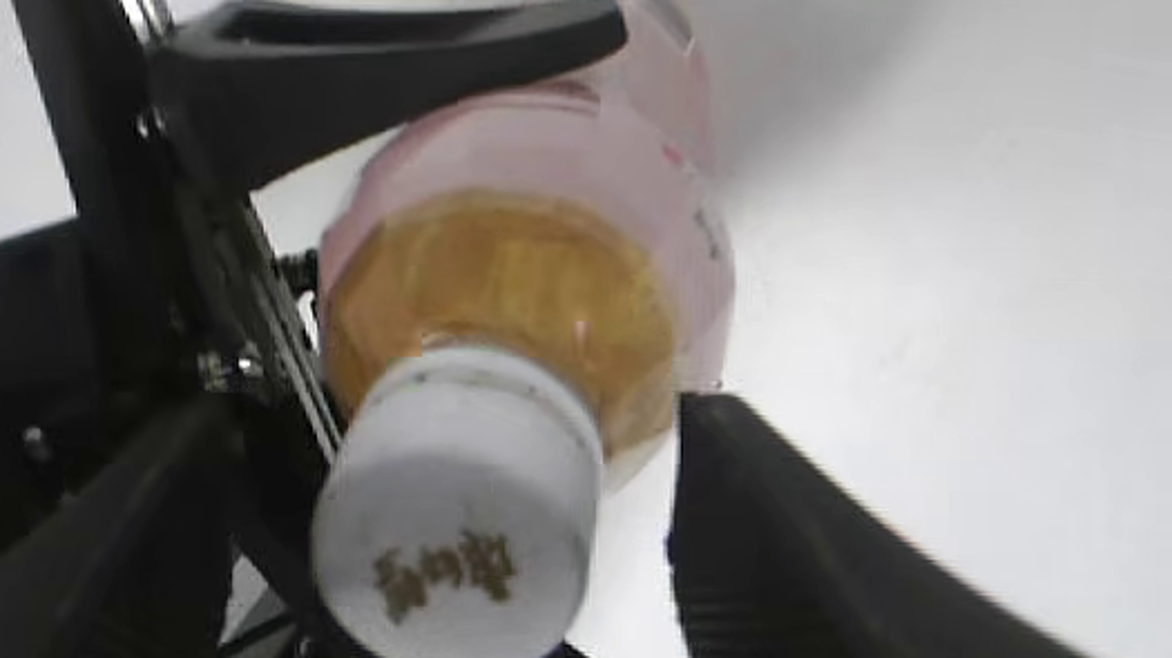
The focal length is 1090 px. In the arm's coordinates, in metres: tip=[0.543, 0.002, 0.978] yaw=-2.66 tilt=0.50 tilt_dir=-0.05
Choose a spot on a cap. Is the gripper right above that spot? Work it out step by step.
Cap: at (454, 511)
Spot straight below the gripper: (452, 475)
Gap right in the image ≈ 0.008 m
Gap up in the image ≈ 0.005 m, ignoring height (the point only appears below the landing spot because of the viewpoint)
Image right, in the arm's axes = (cos(yaw), sin(yaw)) = (cos(-2.66), sin(-2.66)) = (-0.886, -0.463)
Image up, in the arm's axes = (-sin(yaw), cos(yaw)) = (0.463, -0.886)
Move = gap right × image right + gap up × image up = 0.008 × (-0.886, -0.463) + 0.005 × (0.463, -0.886) = (-0.005, -0.008) m
New position = tip + move = (0.543, 0.002) + (-0.005, -0.008) = (0.538, -0.006) m
Length of the move = √((-0.005)² + (-0.008)²) = 0.009 m
Lined up (within 0.02 m)? 0.009 < 0.02, so yes
